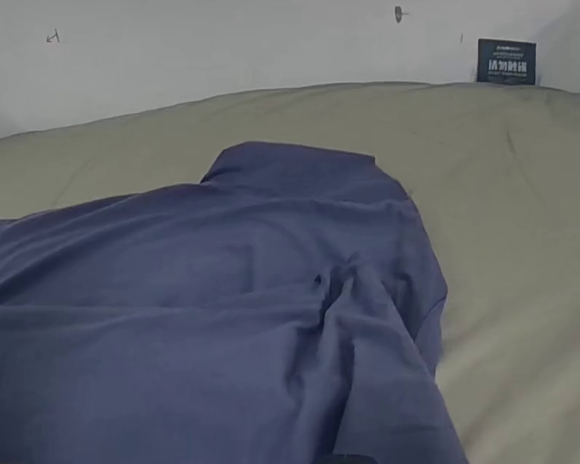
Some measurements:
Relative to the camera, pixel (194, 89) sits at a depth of 43.5 inches.
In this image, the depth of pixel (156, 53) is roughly 41.7 inches.
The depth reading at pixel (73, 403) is 9.2 inches.
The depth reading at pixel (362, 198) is 16.3 inches.
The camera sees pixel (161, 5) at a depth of 39.0 inches.
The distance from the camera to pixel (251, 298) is 11.8 inches.
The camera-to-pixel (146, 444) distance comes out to 8.1 inches.
